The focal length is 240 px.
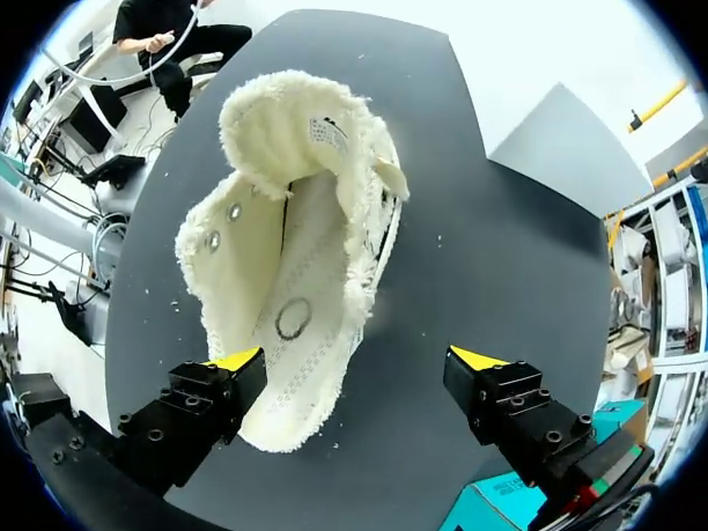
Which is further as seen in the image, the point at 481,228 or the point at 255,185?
the point at 481,228

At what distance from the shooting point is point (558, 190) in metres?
0.244

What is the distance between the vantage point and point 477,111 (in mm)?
253

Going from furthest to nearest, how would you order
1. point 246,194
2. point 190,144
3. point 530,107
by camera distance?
1. point 190,144
2. point 530,107
3. point 246,194

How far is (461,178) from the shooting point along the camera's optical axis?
22.5cm

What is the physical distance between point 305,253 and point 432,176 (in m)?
0.142

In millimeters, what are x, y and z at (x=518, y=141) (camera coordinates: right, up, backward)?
(178, 135, -195)

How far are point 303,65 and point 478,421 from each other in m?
0.393

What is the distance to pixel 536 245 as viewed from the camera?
22.2cm

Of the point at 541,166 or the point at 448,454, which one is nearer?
the point at 448,454

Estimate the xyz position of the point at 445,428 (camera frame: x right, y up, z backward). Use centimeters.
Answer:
(8.2, -14.6, -17.2)

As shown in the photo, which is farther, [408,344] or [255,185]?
[408,344]

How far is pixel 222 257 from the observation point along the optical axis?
0.111 metres

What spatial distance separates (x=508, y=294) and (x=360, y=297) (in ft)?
0.618

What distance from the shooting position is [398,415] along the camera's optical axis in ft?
0.563

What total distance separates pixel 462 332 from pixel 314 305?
0.127m

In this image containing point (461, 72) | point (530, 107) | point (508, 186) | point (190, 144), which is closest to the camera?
point (530, 107)

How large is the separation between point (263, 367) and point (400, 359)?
115mm

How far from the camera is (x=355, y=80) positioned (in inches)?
9.60

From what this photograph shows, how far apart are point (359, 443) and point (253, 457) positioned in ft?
0.309

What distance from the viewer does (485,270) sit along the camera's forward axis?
20.7 centimetres

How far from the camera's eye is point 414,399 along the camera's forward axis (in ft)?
0.577

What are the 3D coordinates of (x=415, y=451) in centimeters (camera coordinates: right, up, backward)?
(5.4, -16.5, -16.5)
